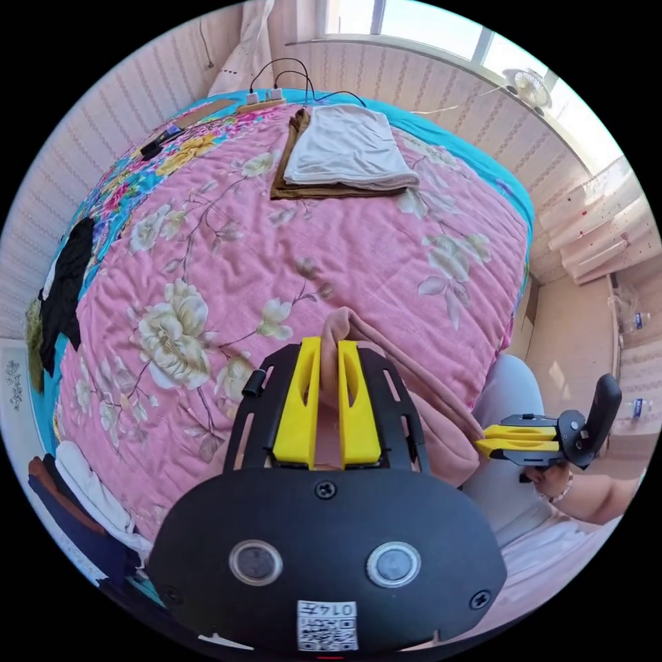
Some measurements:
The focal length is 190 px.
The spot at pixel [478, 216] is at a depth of 30.9 centimeters.
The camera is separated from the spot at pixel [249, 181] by 29.4 centimeters.
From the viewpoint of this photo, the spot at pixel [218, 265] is 26.8 centimeters away.
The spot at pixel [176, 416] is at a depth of 22.7 centimeters.
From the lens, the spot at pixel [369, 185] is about 29.4 centimeters away.
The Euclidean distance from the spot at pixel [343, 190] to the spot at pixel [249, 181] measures 19.4 centimeters.
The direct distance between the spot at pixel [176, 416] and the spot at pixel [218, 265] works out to 25.0 centimeters.
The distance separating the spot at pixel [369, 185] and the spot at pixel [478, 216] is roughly 25.5 centimeters.
